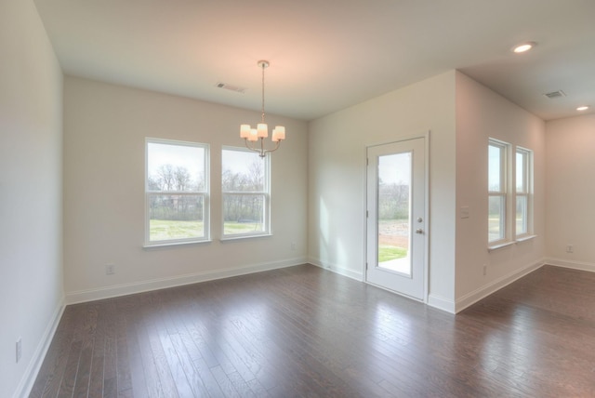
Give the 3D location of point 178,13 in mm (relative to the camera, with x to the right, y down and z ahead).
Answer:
(-966, -1512, 2287)

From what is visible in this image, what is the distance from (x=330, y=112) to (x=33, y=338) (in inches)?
184

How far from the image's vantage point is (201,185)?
14.8 ft

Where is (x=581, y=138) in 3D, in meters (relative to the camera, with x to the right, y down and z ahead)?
(5.18, -1.11, 5.12)

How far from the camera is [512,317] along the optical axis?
3.16m

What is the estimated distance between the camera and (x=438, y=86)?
344 cm

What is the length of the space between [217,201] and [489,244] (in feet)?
13.5

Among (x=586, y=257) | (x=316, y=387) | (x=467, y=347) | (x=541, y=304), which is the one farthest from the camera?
(x=586, y=257)

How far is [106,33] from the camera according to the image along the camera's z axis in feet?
8.51

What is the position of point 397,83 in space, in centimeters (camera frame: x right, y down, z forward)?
(131, -152, 369)

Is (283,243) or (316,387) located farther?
(283,243)

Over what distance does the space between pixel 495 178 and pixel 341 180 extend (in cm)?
232

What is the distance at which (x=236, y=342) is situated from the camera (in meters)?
2.62

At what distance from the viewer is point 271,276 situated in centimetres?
473

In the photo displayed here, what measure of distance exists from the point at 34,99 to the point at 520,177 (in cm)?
674

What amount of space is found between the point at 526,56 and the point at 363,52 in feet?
5.64

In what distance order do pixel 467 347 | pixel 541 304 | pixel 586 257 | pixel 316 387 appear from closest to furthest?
pixel 316 387 < pixel 467 347 < pixel 541 304 < pixel 586 257

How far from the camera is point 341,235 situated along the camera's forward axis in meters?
4.91

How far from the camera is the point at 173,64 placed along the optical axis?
320cm

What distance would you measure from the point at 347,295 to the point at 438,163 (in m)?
2.10

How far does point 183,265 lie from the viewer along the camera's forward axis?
14.1ft

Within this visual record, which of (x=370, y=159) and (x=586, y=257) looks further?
(x=586, y=257)

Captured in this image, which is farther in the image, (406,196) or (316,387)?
(406,196)
